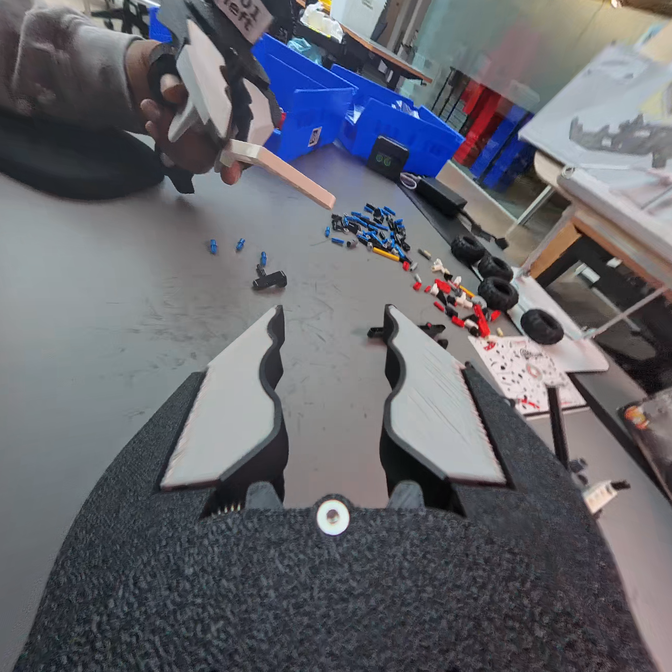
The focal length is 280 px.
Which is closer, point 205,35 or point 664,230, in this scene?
point 205,35

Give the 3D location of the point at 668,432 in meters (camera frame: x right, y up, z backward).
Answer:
(0.364, -0.106, -0.309)

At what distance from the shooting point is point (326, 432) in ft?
0.66

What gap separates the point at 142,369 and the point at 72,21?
30.1 cm

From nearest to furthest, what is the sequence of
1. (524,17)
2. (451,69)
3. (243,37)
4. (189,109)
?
(189,109) → (243,37) → (524,17) → (451,69)

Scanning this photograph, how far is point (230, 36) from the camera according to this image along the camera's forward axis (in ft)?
0.73

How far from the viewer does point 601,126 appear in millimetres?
352

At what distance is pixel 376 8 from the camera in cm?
326.2

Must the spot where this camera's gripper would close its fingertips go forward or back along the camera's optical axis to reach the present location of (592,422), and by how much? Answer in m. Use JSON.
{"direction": "forward", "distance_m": 0.175}

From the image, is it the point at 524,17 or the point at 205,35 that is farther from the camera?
the point at 524,17

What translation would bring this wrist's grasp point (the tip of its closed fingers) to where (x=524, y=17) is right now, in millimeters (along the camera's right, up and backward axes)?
(2351, 3961, -3364)

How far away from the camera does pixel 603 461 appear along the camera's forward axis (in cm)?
29.3

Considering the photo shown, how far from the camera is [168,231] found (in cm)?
26.8

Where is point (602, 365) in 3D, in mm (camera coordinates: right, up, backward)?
(401, -45, -424)

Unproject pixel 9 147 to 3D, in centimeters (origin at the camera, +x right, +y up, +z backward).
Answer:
(-26.8, 15.5, -23.2)

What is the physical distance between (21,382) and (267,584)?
0.641ft

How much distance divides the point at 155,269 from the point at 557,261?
86.29 inches

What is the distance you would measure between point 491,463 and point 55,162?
372 millimetres

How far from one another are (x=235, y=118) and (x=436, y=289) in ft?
0.93

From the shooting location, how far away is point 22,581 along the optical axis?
0.372ft

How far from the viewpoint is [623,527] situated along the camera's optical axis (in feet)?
0.81

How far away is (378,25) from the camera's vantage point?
3.53 m

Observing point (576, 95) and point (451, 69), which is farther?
point (451, 69)

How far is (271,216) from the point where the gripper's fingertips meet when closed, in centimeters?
25.0

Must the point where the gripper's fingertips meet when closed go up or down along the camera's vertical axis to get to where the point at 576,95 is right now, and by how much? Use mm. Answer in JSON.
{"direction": "up", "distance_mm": 304}

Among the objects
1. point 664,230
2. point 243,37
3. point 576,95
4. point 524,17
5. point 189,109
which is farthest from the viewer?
point 524,17

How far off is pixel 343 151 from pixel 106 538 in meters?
0.70
